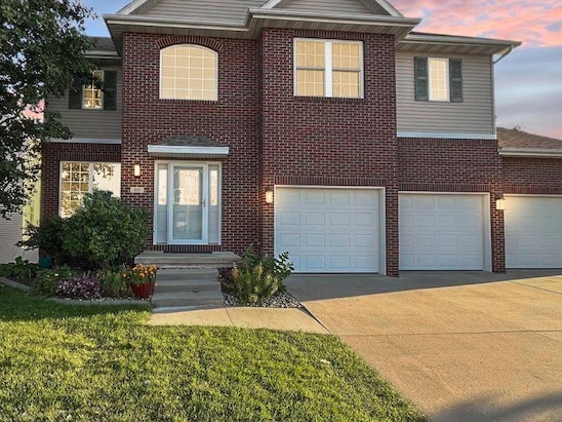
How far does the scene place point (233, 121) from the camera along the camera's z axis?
415 inches

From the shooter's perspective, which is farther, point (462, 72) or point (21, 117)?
point (462, 72)

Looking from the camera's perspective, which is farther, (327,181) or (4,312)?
(327,181)

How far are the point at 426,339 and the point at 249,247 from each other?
453 cm

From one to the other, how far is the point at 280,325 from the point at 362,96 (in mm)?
6534

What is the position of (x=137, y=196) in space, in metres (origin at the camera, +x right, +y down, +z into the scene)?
(-3.28, -0.33, 10.11)

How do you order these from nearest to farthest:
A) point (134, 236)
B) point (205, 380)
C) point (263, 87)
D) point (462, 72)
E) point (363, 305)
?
point (205, 380) < point (363, 305) < point (134, 236) < point (263, 87) < point (462, 72)

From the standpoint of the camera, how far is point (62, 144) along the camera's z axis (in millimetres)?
11431

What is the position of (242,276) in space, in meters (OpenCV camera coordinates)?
(-0.64, 1.09, 7.34)

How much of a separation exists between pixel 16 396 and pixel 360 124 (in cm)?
859

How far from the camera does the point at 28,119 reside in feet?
31.9

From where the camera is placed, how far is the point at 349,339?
5315 millimetres

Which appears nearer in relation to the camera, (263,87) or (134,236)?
(134,236)

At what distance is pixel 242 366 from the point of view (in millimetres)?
4202

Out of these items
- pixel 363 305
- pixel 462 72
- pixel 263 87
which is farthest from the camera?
pixel 462 72

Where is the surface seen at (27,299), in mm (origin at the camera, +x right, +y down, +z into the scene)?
(-3901, 1356, 6794)

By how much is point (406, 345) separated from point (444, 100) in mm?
8673

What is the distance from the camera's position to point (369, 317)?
20.9ft

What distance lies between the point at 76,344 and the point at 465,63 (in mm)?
11684

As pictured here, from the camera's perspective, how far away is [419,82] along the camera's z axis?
1188 cm

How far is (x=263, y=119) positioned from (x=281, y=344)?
6297 mm

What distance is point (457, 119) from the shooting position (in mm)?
11826

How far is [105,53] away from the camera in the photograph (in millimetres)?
11502
